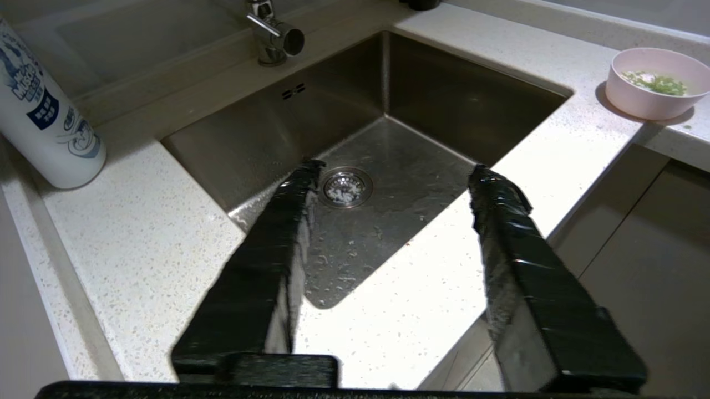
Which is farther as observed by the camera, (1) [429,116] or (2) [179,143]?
(1) [429,116]

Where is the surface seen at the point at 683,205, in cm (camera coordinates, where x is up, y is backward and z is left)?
(0.0, -52.1, -48.1)

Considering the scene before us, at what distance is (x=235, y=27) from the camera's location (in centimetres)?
63.3

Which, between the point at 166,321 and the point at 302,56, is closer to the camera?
the point at 166,321

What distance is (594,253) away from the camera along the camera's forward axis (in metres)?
0.685

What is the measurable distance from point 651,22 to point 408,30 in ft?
1.292

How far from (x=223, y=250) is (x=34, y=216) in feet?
0.726

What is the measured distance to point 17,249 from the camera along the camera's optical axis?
36.6cm

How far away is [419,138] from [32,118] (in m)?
0.652

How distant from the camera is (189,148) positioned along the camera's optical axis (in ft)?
1.867

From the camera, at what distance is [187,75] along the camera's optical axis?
1.994 feet

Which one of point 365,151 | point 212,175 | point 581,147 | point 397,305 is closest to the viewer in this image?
point 397,305

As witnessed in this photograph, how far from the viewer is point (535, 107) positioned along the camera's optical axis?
1.953ft

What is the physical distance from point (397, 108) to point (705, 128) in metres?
0.526

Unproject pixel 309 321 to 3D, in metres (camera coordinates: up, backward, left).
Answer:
(-0.102, -0.318, 0.040)

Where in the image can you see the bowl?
(654, 83)

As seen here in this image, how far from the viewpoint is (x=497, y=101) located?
641 mm

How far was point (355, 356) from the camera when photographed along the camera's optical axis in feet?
0.966
